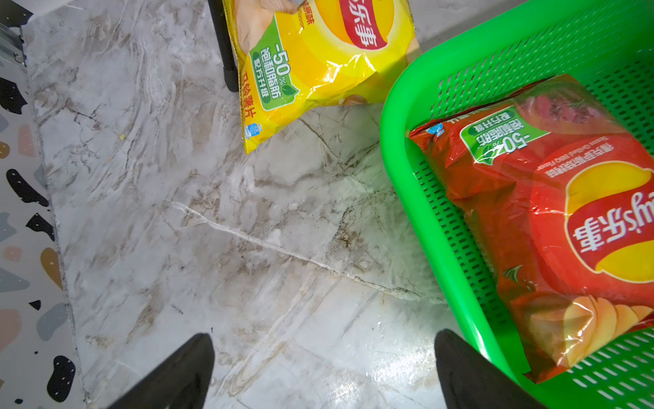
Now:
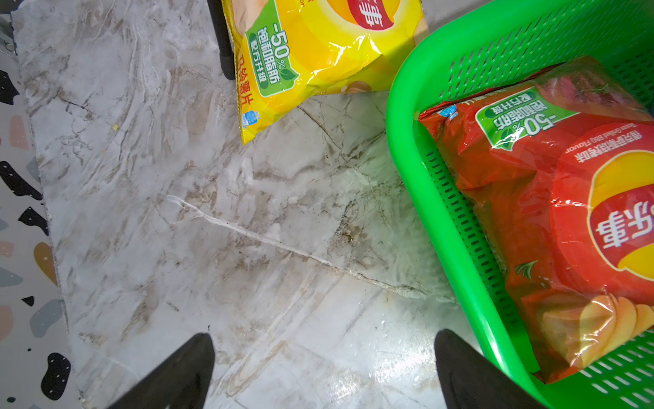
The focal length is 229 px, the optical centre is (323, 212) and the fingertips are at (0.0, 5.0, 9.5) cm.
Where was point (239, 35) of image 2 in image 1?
[243, 53]
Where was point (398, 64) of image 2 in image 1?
[391, 80]
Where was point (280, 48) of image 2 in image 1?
[282, 66]
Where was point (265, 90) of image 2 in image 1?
[267, 104]
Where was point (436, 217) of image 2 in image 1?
[425, 224]
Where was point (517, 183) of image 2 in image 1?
[499, 194]
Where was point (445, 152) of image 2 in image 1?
[434, 164]
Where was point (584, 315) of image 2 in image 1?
[567, 316]
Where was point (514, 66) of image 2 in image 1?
[499, 82]
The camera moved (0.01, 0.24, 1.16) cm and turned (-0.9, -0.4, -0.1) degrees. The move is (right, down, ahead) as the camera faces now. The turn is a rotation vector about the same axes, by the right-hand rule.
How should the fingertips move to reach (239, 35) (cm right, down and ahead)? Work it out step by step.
In image 1: (243, 53)
Lens distortion: small
Without the rotation = (243, 53) rotated by (0.9, 0.4, 0.1) degrees = (244, 48)
Disparity in y = 48 − 35 = 13 px
Pixels from centre = 48 − 212 = -164 px
Depth = (focal length × move down − pixels from centre × move ahead) / disparity = (229 × 0.24 − (-164) × 1.16) / 13 = (54.96 − (-190.24)) / 13 = 245.2 / 13 = 18.9 cm
Right of the camera ≈ -6.8 cm
Down from the camera ≈ -13.7 cm
From the fingertips = (right, down, depth) − fingertips = (-6.8, -13.7, 18.9) − (0.0, 5.0, 9.5) = (-6.8, -18.7, 9.4) cm
Between the fingers? no
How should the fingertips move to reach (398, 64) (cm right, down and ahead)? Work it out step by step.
In image 1: (391, 80)
Lens distortion: small
Without the rotation = (391, 80) rotated by (0.9, 0.4, 0.1) degrees = (394, 75)
Disparity in y = 75 − 64 = 11 px
Pixels from centre = 75 − 212 = -137 px
Depth = (focal length × move down − pixels from centre × move ahead) / disparity = (229 × 0.24 − (-137) × 1.16) / 11 = (54.96 − (-158.92)) / 11 = 213.88 / 11 = 19.4 cm
Right of the camera ≈ 6.4 cm
Down from the camera ≈ -11.7 cm
From the fingertips = (right, down, depth) − fingertips = (6.4, -11.7, 19.4) − (0.0, 5.0, 9.5) = (6.4, -16.7, 9.9) cm
Between the fingers? no
